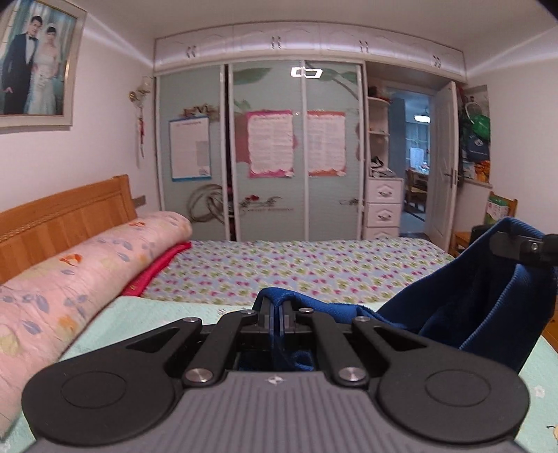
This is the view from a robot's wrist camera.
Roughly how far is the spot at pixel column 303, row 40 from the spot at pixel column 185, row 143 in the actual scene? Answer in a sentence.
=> The estimated distance from the spot at pixel column 185, row 143 to the spot at pixel column 303, row 40 is 1.57 m.
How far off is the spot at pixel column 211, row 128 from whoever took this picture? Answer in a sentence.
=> Looking through the camera, the spot at pixel column 211, row 128 is about 2.30 m away.
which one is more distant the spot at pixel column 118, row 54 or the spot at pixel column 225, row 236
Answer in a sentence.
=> In terms of distance to the camera, between the spot at pixel column 118, row 54 and the spot at pixel column 225, row 236 the larger belongs to the spot at pixel column 225, row 236.
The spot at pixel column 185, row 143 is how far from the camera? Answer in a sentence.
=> The spot at pixel column 185, row 143 sits 2.35 m from the camera.
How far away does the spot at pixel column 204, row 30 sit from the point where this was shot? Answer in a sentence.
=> The image puts the spot at pixel column 204, row 30 at a depth of 1.94 m.
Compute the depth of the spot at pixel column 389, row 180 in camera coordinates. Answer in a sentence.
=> Relative to the camera, the spot at pixel column 389, row 180 sits at a depth of 2.37 m.
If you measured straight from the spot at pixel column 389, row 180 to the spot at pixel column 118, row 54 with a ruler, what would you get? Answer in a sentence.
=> In the real scene, the spot at pixel column 389, row 180 and the spot at pixel column 118, row 54 are separated by 2.78 m, point to point.
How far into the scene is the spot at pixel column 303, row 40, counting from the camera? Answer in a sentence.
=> The camera sees the spot at pixel column 303, row 40 at a depth of 1.96 m.
